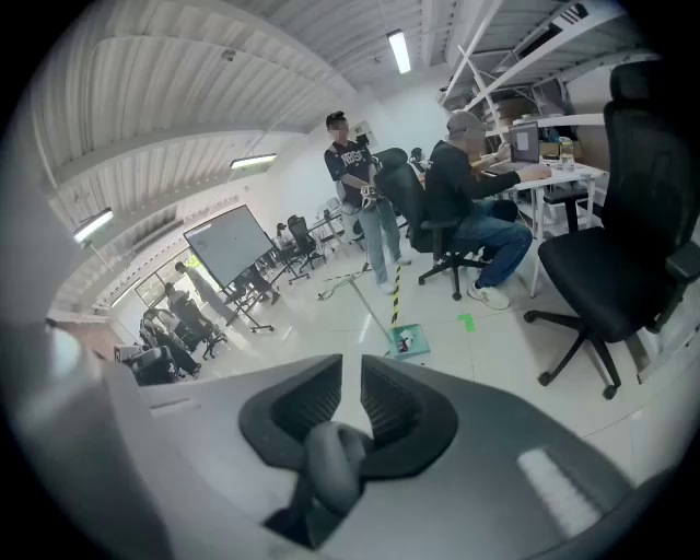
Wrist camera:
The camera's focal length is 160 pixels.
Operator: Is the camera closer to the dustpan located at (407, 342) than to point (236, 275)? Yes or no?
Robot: Yes.
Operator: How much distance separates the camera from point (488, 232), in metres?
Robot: That's 0.784 metres.
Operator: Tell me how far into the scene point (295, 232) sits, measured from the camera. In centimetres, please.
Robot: Somewhere near 323.6 centimetres.
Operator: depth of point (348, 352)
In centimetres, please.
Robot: 125.9 centimetres.
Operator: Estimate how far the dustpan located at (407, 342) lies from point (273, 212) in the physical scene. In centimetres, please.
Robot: My estimate is 512.1 centimetres.
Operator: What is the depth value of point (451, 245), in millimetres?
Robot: 986 millimetres or so.
